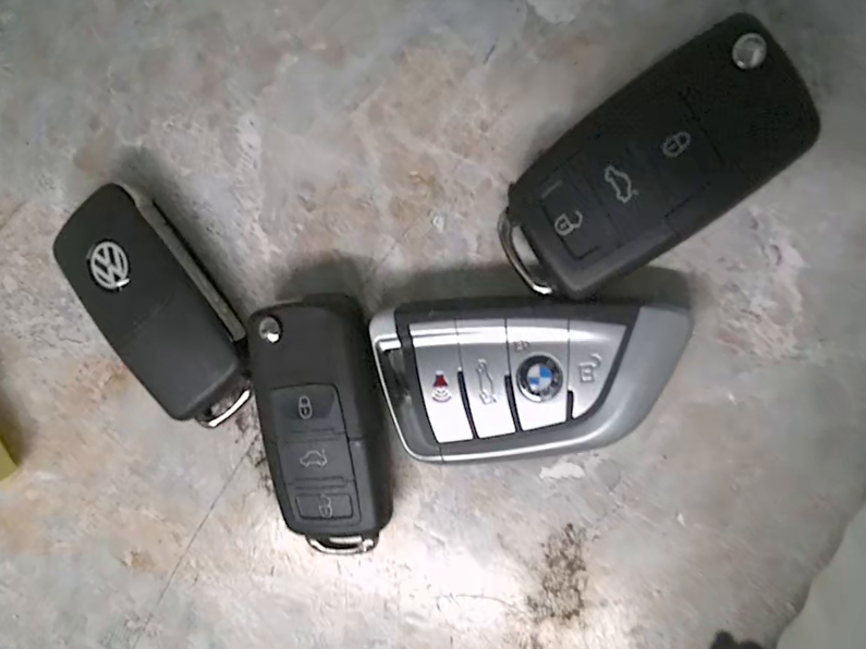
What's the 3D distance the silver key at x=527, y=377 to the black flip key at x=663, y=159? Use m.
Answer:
The distance is about 0.056 m.
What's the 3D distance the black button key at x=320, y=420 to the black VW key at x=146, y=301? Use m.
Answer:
The distance is about 0.058 m.
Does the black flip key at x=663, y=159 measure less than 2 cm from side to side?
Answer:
no
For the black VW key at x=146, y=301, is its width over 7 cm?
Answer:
no
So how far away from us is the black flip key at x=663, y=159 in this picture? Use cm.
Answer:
Looks like 16.3 cm.
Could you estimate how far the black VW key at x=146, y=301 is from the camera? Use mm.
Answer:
It's about 205 mm away.
